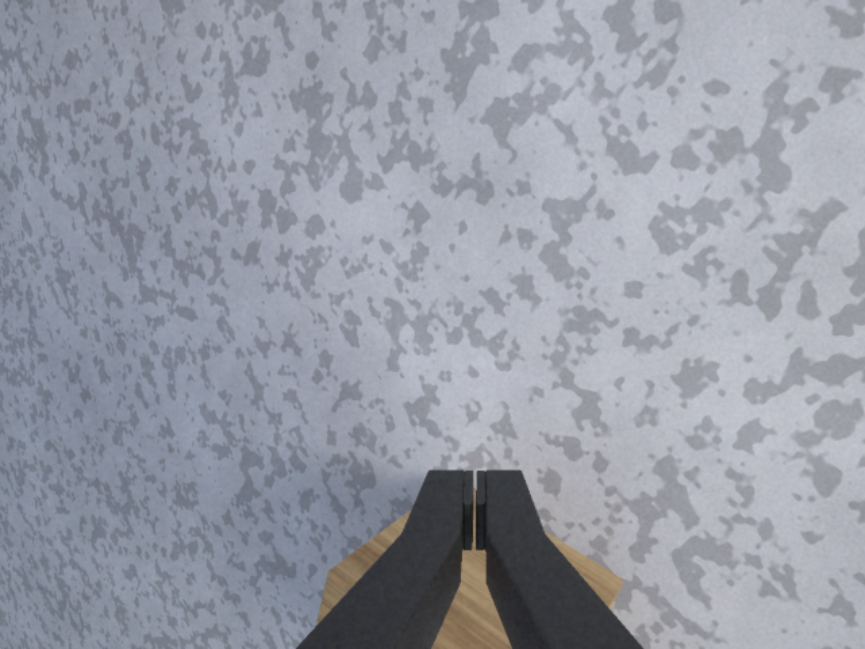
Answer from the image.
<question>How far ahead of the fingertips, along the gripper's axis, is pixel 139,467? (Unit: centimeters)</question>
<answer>17.0 centimeters from the fingertips.</answer>
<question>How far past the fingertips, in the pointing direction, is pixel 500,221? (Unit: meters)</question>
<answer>That'd be 0.054 meters.</answer>
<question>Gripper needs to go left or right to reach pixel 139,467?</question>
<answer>Confirmed: left.</answer>
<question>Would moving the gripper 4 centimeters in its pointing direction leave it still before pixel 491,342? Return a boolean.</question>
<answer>true</answer>
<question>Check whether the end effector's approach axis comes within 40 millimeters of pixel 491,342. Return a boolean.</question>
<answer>true</answer>
